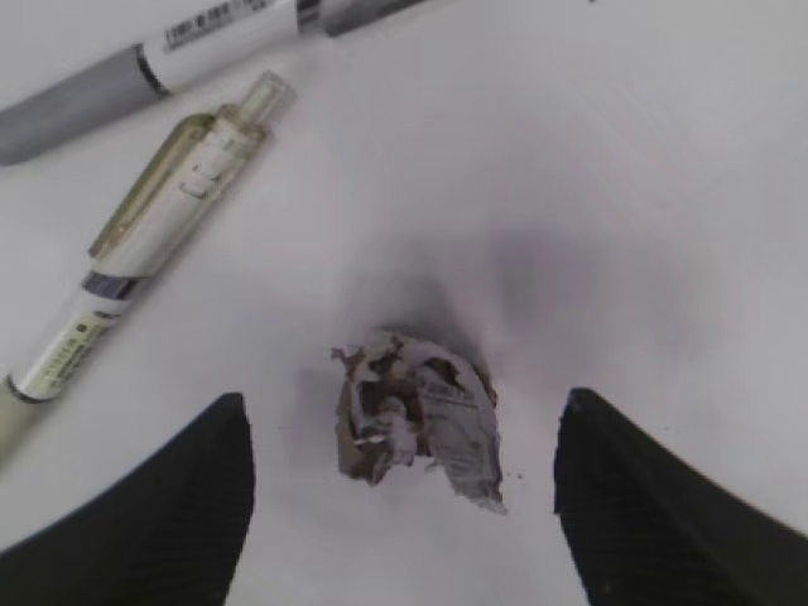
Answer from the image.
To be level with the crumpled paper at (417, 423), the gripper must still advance 1.3 cm.
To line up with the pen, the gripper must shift left.
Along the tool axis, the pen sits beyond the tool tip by 3.1 cm.
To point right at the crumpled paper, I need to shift 0.4 cm right and 1.3 cm down.
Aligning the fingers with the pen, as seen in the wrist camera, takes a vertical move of 2.7 cm up.
